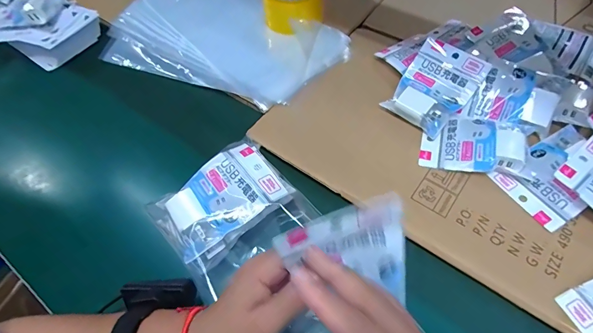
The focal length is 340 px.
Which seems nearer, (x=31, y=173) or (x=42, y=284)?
(x=42, y=284)

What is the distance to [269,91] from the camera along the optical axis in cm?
52.9

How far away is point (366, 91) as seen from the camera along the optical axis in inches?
20.82

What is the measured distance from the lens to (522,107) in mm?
464

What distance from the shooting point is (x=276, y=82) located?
1.769 feet

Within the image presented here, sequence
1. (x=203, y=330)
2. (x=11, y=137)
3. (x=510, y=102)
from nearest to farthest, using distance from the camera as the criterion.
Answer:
1. (x=203, y=330)
2. (x=510, y=102)
3. (x=11, y=137)

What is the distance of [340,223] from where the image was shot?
0.25 m

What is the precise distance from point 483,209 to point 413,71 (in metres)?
0.22

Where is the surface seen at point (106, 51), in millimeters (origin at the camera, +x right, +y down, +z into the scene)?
(-357, -217, 645)

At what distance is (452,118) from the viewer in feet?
1.58

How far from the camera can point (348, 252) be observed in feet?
0.90

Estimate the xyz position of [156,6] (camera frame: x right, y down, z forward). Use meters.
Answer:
(-0.280, -0.320, 0.684)

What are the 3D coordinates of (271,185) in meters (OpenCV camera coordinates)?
(-0.029, 0.022, 0.396)

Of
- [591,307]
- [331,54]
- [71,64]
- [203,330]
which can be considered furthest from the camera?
[71,64]

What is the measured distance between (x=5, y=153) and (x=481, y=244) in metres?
0.89

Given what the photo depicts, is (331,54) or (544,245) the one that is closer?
(544,245)

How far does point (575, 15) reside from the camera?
0.60 meters

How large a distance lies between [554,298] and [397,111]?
283mm

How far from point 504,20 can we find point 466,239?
366 millimetres

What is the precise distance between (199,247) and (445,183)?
312 mm

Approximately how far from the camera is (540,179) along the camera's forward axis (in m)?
0.42

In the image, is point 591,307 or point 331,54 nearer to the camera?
point 591,307

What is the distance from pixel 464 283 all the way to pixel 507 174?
15.9 centimetres
